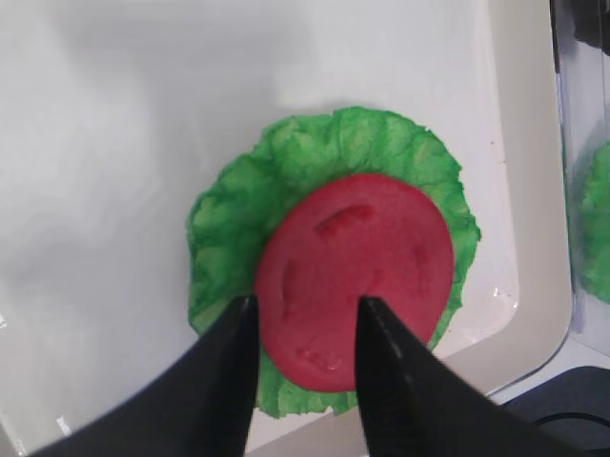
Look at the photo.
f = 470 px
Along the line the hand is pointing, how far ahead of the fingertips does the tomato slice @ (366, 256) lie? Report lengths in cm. 4.4
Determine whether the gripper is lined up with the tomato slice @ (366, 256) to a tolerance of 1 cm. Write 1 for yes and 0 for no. 0
